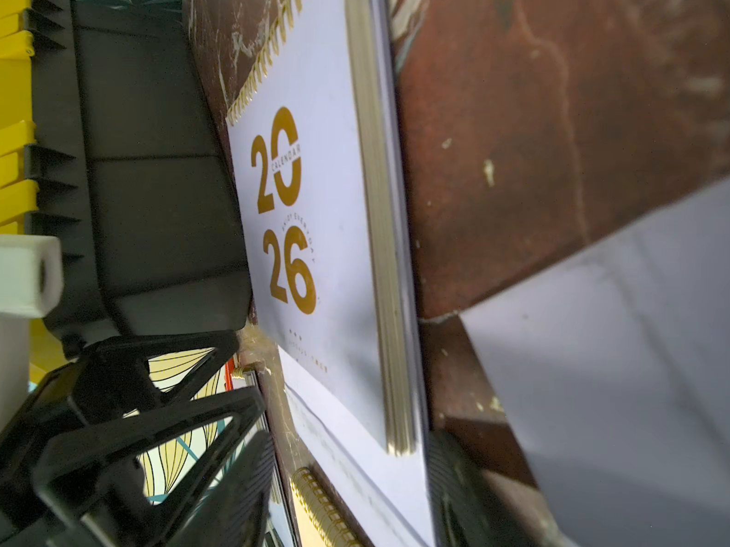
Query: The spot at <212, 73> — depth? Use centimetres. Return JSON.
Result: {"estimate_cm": 27.4}
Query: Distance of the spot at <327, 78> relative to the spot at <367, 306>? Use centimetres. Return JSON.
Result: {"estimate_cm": 6.4}
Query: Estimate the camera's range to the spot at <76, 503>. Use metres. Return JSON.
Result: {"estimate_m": 0.108}
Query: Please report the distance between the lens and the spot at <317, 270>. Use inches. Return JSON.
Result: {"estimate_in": 4.6}
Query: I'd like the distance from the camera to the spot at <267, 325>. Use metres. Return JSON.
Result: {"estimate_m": 0.201}
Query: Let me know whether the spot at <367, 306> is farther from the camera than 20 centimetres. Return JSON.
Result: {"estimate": false}
